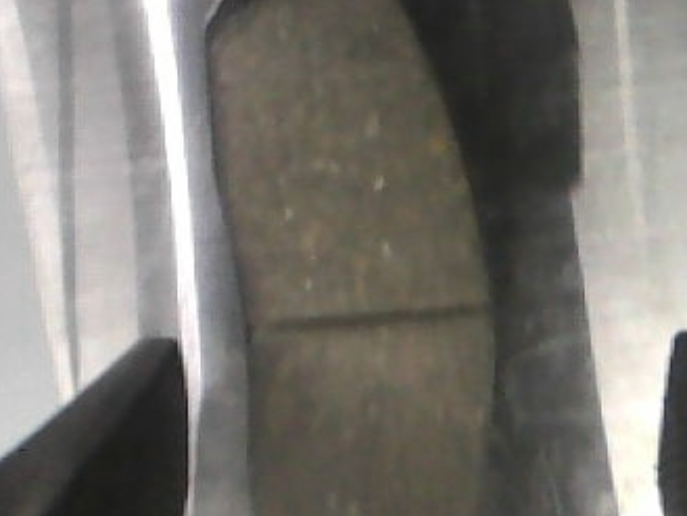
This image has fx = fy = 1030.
closest between the point at (186, 44) and the point at (74, 477): The point at (74, 477)
distance camera to the point at (222, 90): 0.141 m
the point at (648, 143)–the point at (560, 40) distance: 0.020 m
range the point at (389, 462) to the point at (222, 90): 0.057 m
depth at the point at (648, 143): 0.147 m
the point at (389, 462) camera range: 0.150 m
the point at (120, 274) observed depth: 0.155 m
